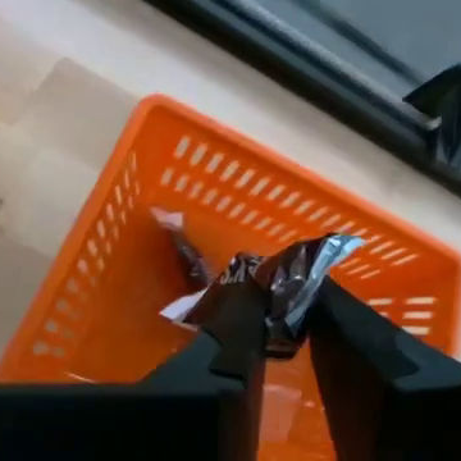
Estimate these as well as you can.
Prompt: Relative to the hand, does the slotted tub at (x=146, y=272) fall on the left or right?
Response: Left for the slotted tub at (x=146, y=272).

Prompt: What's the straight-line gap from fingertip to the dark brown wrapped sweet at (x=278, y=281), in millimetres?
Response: Looks like 11 mm.

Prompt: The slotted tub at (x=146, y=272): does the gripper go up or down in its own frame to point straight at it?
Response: It's down.

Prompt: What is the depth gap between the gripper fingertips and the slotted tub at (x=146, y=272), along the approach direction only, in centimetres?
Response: It's 6.9 cm.

